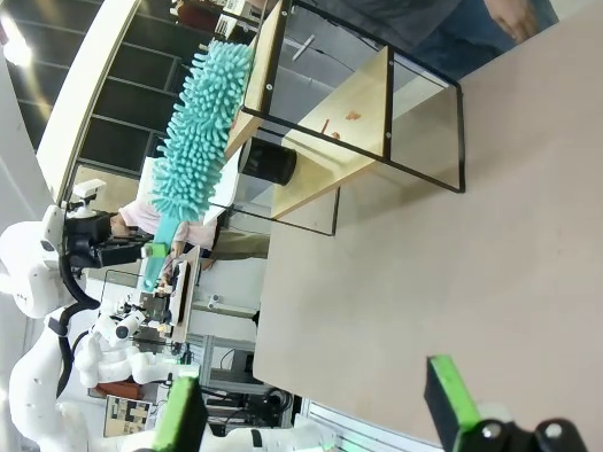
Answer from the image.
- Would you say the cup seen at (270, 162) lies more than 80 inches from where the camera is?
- nope
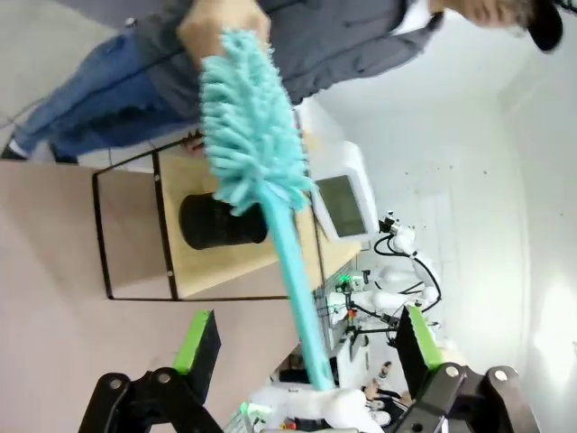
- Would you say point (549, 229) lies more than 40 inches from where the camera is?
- yep
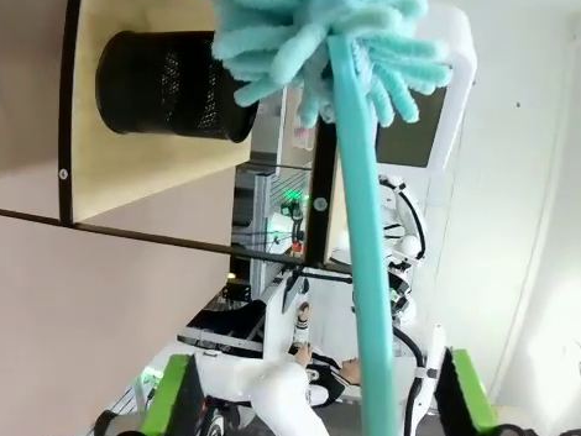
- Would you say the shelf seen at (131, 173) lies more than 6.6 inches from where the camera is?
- yep
